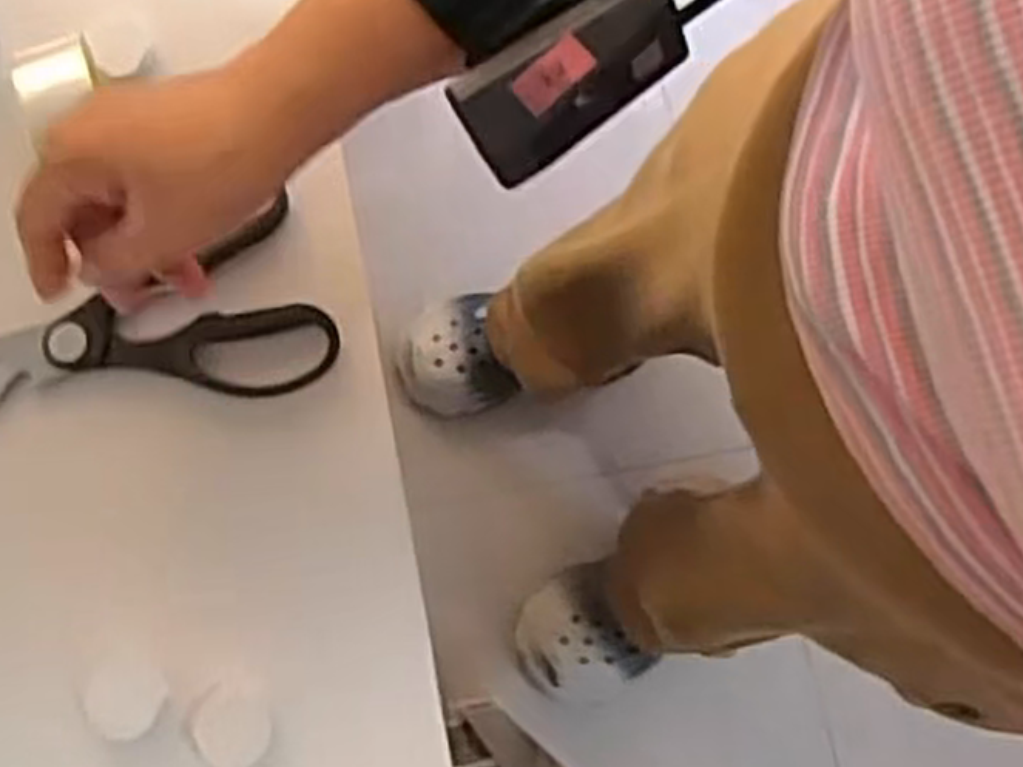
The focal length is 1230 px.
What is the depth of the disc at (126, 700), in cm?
47.4
